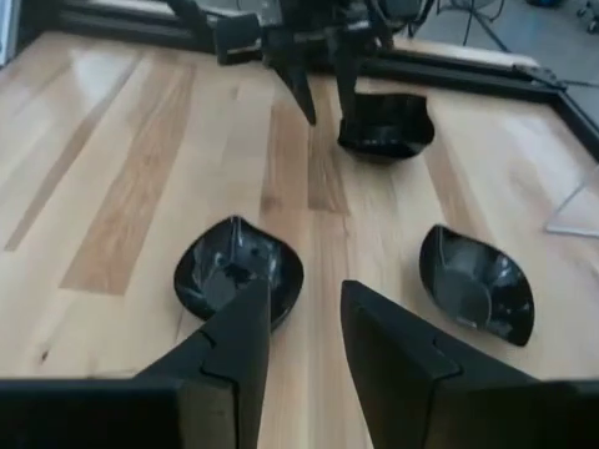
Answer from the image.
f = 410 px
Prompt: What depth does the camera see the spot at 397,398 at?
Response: Around 7.3 centimetres

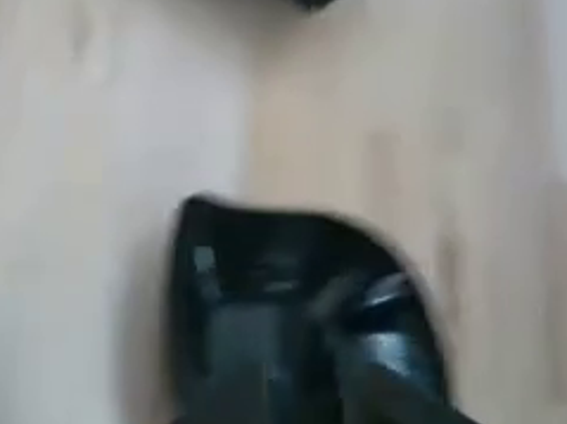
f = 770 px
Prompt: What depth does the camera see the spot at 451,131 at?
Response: Around 29.2 centimetres

